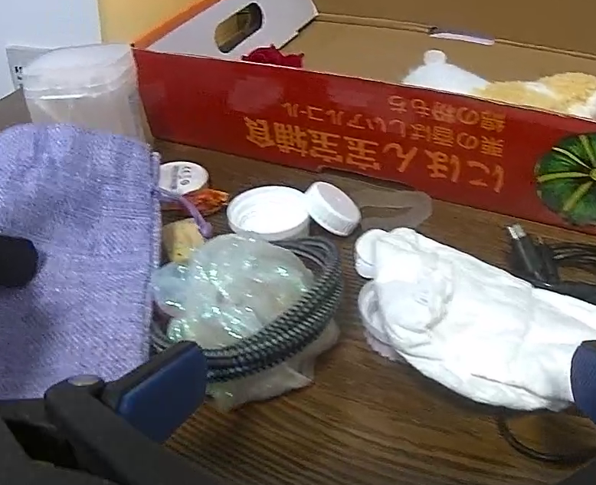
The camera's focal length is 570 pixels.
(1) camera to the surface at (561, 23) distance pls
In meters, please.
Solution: Approx. 0.407 meters.
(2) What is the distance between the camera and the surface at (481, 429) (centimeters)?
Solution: Approx. 19.2 centimeters.
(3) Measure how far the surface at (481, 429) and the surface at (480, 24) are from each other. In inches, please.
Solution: Approx. 14.5 inches.
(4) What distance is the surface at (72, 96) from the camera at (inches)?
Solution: Approx. 11.5 inches.
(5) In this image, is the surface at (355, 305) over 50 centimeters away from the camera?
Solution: No.
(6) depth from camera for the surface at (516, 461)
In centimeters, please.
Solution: Approx. 17.8 centimeters.
